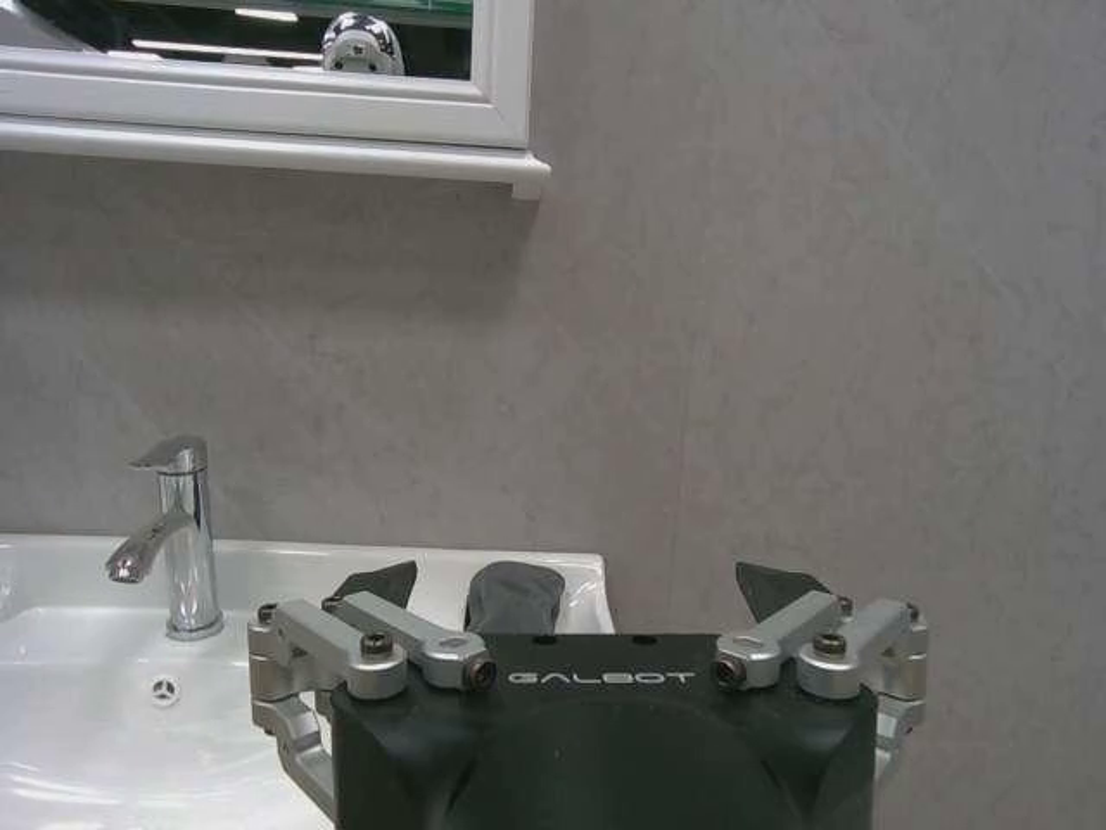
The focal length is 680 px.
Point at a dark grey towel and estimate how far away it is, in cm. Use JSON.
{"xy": [510, 599], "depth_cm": 62.5}
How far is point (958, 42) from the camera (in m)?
0.658
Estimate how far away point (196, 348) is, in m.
0.670
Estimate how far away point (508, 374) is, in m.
0.691
